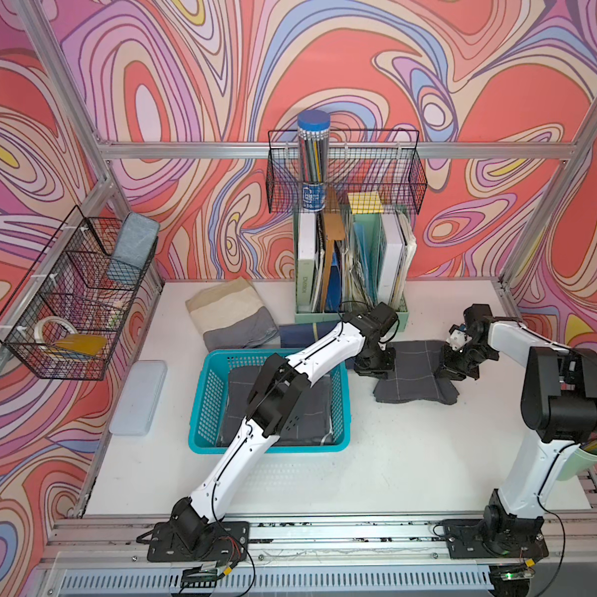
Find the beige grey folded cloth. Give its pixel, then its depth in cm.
(233, 314), 112.3 cm
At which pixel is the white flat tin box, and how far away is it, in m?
(134, 413), 0.913 m
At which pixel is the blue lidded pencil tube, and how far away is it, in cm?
(313, 157), 76.6 cm
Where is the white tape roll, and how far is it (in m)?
(39, 331), 0.669 m
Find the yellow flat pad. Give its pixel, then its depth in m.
(88, 344), 0.686 m
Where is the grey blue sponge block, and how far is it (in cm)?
(137, 240), 82.4 cm
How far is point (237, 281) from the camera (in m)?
1.21
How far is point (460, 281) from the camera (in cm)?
127.4
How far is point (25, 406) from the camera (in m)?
0.71
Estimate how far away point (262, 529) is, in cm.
78.1
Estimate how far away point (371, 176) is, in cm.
99.3
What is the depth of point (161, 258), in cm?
119.1
